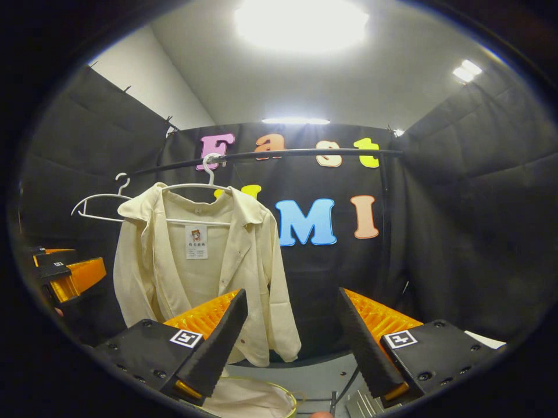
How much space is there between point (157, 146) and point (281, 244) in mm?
1281

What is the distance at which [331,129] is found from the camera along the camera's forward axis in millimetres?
1278

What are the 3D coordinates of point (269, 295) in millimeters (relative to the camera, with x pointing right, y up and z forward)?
(-31, -282, 486)

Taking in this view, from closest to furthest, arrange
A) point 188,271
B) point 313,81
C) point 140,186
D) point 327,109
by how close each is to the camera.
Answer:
point 188,271 → point 140,186 → point 313,81 → point 327,109

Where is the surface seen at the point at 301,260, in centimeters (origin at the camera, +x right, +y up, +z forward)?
(12.8, -34.7, 105.0)

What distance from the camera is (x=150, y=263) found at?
0.309 metres

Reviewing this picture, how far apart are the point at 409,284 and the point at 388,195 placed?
2.258 feet

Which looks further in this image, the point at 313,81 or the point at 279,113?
the point at 279,113

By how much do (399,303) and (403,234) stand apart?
0.571 m

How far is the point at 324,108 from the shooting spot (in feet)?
7.462

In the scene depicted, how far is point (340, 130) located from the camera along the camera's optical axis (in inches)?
50.01

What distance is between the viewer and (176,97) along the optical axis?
1.540 meters

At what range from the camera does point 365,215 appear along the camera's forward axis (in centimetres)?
106.4

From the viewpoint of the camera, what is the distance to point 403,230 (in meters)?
0.984

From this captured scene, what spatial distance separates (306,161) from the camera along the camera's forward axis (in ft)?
3.923

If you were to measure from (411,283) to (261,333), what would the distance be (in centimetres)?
98.7

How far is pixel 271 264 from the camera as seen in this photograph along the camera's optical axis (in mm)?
503

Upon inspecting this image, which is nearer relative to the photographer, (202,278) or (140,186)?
(202,278)

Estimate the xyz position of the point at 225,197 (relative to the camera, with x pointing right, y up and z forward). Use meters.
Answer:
(-0.137, 0.035, 0.466)

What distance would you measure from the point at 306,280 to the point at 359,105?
101.67 inches

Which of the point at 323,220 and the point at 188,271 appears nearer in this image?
the point at 188,271

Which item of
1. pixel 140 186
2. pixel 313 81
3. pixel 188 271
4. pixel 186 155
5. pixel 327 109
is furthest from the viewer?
pixel 327 109

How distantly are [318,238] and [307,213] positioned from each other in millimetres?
180
